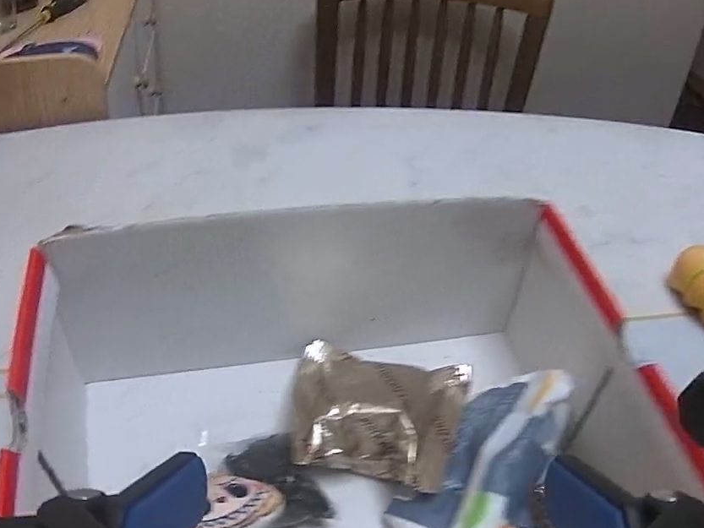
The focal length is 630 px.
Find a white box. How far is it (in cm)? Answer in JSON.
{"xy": [155, 340], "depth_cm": 34.0}
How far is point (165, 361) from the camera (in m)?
0.353
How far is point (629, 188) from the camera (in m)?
0.572
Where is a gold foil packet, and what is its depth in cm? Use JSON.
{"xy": [381, 420], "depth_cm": 30.6}
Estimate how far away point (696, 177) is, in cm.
61.4
